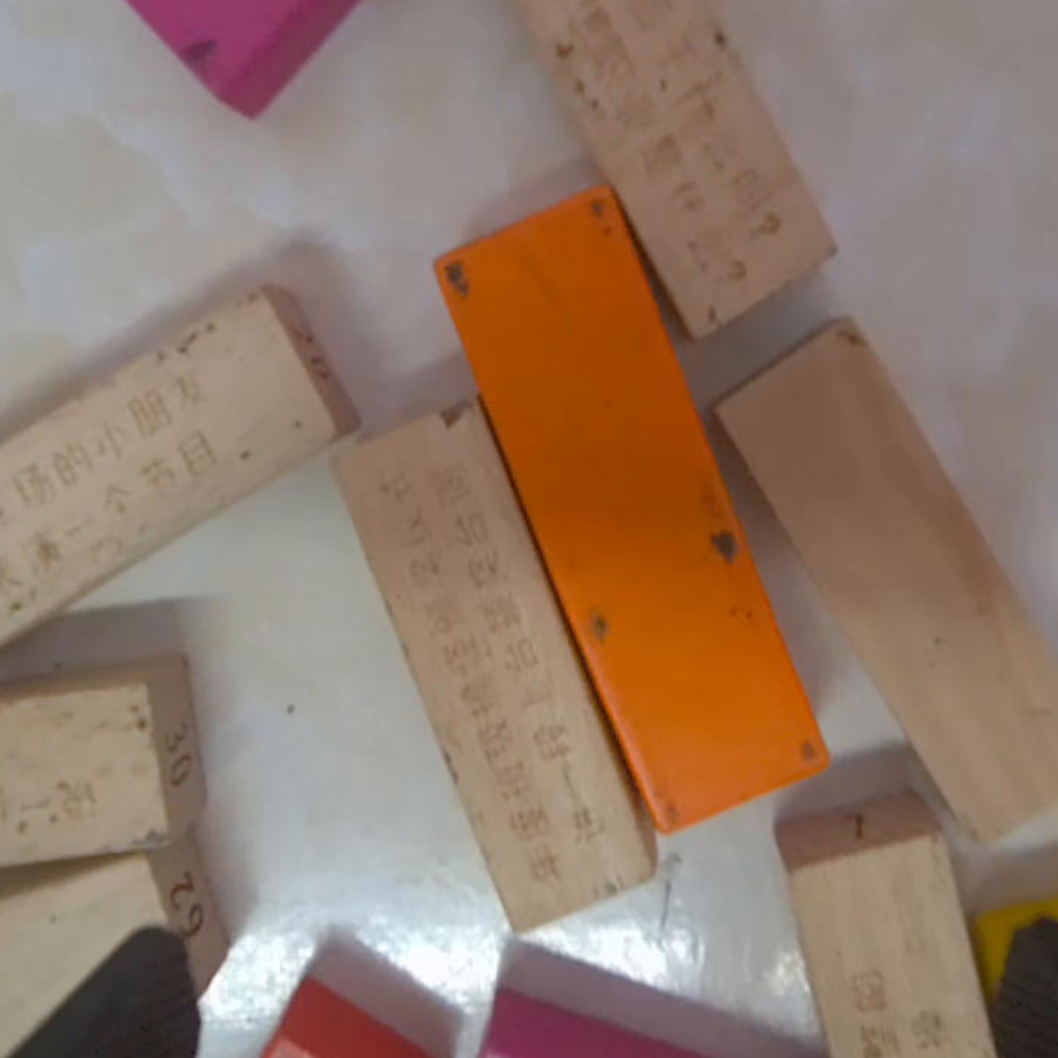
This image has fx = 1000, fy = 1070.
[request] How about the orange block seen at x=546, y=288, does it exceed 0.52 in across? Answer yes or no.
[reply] Yes.
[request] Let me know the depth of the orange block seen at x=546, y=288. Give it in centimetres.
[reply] Approx. 15.0 cm.
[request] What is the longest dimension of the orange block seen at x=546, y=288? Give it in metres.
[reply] Approx. 0.088 m.
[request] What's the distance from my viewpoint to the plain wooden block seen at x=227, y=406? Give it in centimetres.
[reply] Approx. 15.2 cm.
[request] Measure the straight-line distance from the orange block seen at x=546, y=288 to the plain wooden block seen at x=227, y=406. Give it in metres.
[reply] Approx. 0.051 m.
